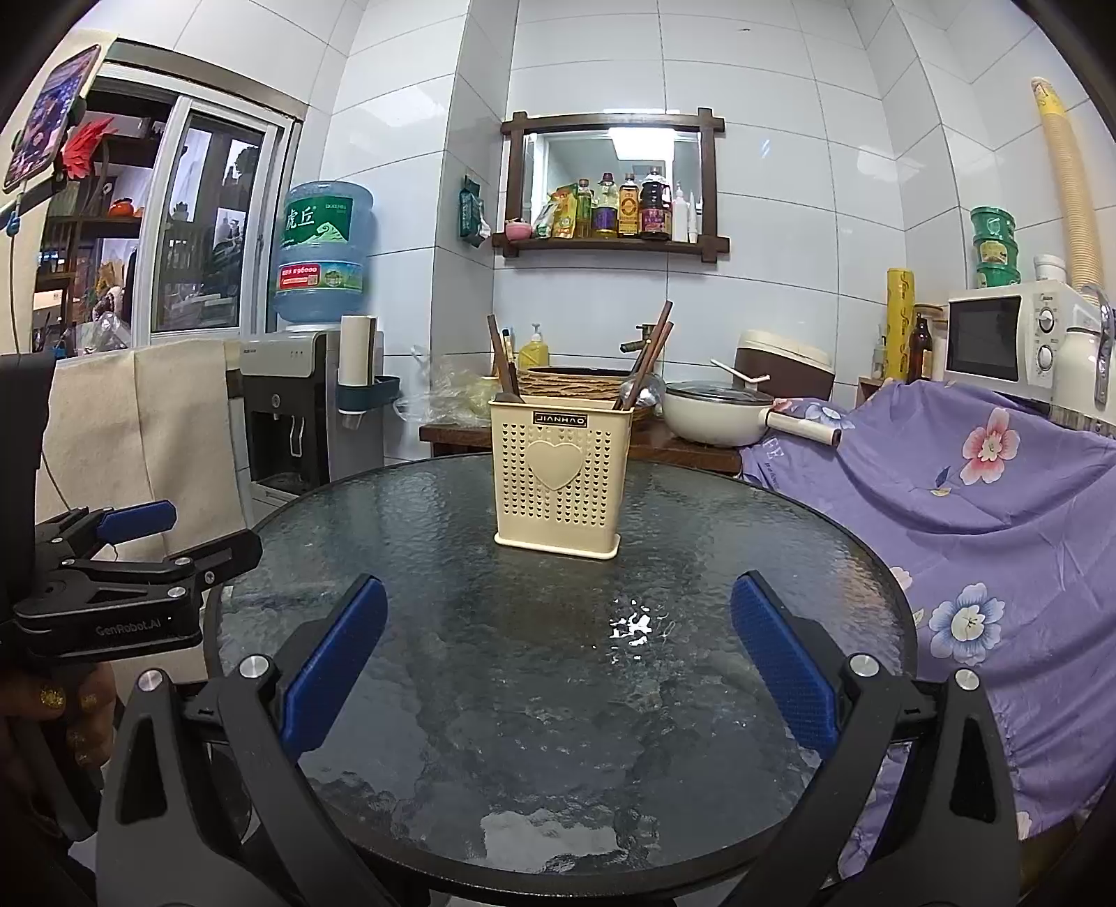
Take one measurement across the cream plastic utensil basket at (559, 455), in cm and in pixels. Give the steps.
Actual size ≈ 13.5 cm
Edge pixels: (493, 468), (623, 481)
Apparent size = √((623 − 493)² + (481 − 468)²) = 131 px
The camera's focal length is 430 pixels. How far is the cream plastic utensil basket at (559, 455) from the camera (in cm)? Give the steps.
Depth = focal length × actual size ÷ apparent size = 430 × 13.5 ÷ 131 = 44.3 cm
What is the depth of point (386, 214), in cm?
103.8
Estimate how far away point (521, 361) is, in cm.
137.7
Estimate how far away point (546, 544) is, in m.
0.453
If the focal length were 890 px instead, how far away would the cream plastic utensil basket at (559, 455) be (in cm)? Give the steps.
Depth = focal length × actual size ÷ apparent size = 890 × 13.5 ÷ 131 = 91.7 cm
